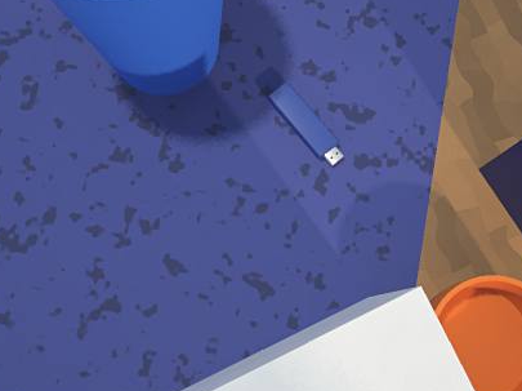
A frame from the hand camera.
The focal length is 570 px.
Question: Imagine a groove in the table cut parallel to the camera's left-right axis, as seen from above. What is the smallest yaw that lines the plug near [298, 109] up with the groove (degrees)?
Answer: 51

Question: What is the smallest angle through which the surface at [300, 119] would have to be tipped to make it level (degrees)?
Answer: 1

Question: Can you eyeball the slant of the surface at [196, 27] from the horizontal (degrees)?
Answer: 84

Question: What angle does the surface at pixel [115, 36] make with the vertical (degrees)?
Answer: 6

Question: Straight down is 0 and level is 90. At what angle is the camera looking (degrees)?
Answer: 12

